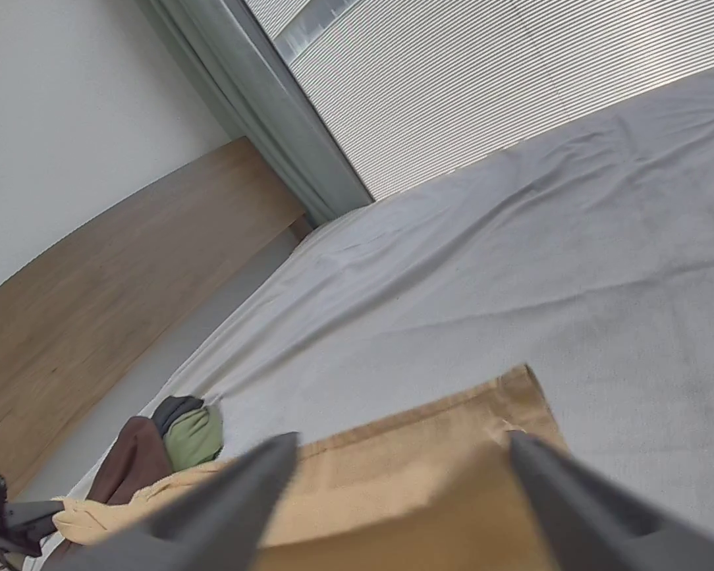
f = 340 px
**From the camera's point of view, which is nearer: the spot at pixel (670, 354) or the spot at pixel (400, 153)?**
The spot at pixel (670, 354)

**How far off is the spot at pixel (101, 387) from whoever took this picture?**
783 mm

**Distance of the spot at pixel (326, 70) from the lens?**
1058 mm

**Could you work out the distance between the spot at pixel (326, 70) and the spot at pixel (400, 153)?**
398 mm

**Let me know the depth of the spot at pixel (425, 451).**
242 mm

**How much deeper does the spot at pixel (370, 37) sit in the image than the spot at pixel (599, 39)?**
305 mm

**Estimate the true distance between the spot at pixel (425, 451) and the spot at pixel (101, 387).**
914 mm

